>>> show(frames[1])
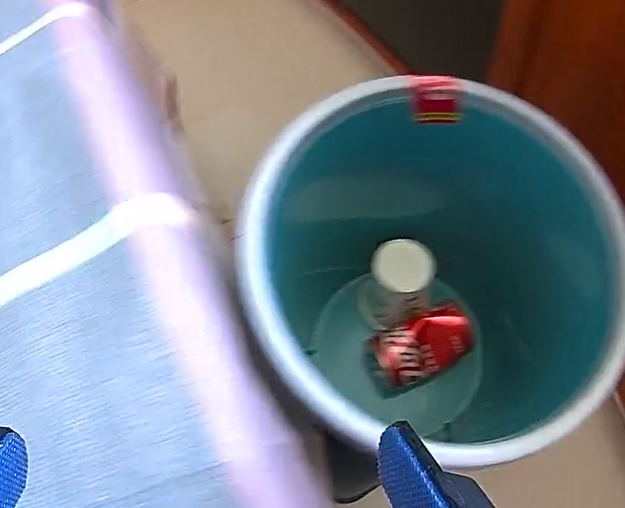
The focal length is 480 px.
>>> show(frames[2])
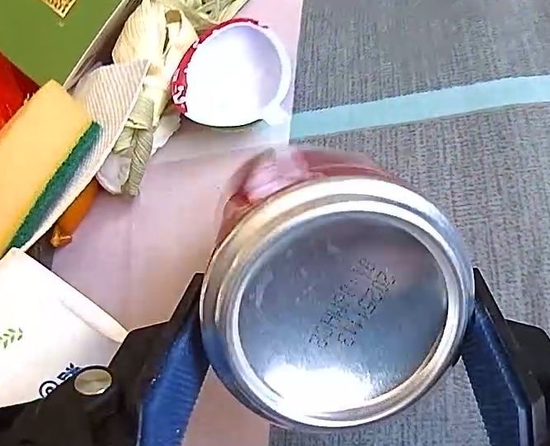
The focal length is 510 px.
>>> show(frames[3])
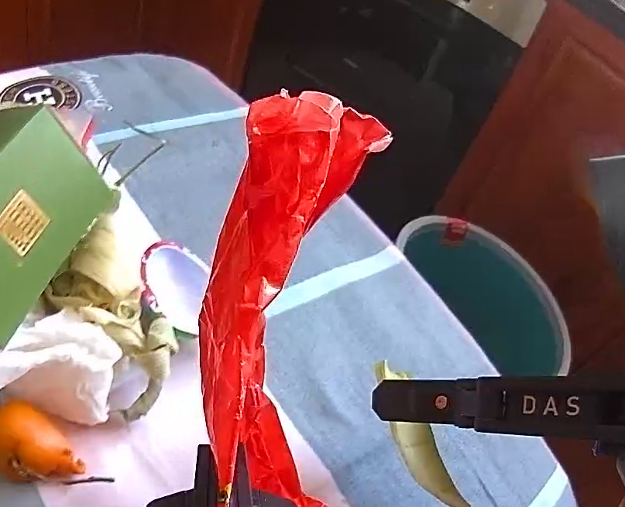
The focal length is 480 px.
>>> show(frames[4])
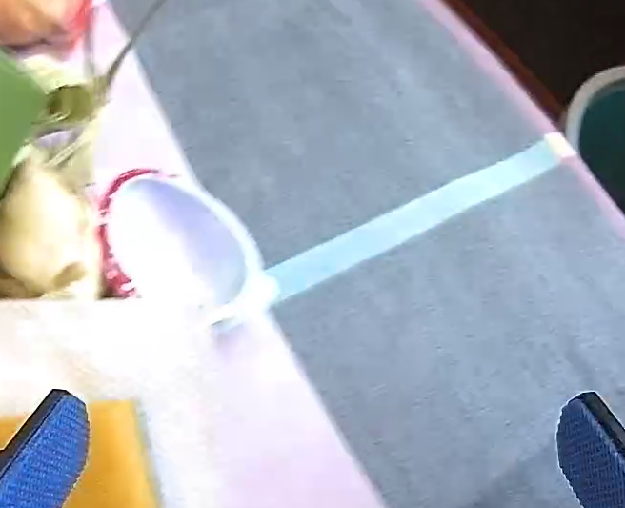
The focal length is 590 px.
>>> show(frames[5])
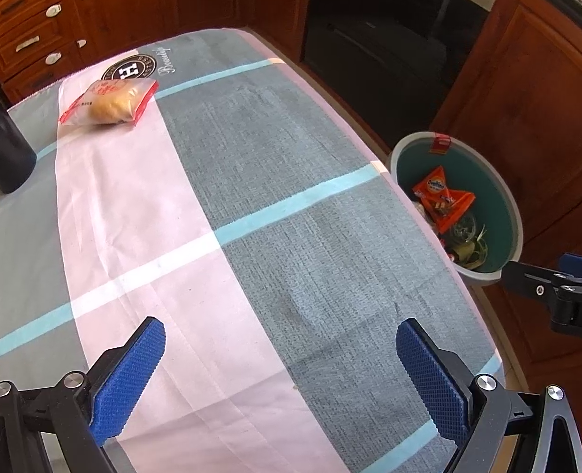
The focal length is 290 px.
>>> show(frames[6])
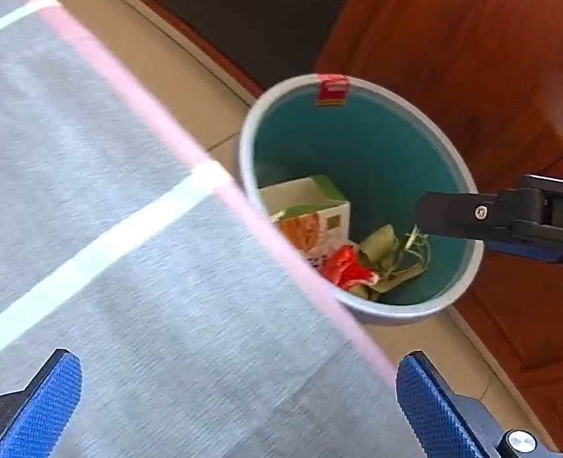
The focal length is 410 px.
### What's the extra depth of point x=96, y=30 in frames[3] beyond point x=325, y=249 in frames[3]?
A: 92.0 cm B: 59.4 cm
A

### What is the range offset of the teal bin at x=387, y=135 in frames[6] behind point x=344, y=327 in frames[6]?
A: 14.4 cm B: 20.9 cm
B

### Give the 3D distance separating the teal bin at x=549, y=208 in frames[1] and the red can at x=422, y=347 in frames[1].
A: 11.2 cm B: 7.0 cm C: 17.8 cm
C

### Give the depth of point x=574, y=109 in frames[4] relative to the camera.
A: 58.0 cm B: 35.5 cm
B

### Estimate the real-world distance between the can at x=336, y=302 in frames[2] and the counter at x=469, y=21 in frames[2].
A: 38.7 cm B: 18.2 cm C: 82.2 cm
B

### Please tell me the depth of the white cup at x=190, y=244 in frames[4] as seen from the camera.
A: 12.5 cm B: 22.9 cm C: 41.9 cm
B

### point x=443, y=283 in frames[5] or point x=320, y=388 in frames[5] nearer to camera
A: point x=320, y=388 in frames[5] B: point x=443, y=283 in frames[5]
A

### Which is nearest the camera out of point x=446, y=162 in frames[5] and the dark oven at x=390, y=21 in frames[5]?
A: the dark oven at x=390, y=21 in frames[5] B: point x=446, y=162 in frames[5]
B

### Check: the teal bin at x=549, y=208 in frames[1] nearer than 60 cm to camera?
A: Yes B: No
A

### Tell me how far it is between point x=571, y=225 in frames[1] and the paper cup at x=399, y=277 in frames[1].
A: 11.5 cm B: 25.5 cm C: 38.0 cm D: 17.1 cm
D

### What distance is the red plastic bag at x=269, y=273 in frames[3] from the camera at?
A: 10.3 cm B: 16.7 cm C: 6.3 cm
A

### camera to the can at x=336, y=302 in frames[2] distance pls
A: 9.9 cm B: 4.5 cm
A

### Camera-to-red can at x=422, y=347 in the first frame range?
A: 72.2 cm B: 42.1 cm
B

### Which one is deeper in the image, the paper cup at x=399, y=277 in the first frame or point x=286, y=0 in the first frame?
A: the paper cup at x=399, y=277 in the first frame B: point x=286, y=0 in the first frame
B

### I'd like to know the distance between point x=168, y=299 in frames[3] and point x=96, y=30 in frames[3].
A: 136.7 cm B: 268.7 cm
A

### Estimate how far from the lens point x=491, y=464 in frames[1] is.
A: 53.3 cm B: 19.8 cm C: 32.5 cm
B

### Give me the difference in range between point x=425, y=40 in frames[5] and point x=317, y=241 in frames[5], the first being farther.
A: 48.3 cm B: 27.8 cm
B

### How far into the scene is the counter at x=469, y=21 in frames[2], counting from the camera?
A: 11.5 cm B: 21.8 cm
B

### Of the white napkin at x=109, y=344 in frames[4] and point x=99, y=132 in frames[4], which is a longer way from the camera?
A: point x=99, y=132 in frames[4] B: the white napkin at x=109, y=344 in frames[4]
A

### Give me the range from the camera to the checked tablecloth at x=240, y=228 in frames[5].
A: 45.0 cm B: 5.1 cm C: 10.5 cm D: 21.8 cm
D

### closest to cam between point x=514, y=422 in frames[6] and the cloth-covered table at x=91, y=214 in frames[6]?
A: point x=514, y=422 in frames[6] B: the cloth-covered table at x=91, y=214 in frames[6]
B

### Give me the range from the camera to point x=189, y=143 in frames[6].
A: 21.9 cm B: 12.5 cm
A

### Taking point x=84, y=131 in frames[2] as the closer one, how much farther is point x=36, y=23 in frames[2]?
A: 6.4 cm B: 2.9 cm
B

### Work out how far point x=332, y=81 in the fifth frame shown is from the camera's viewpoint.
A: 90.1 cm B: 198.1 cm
A

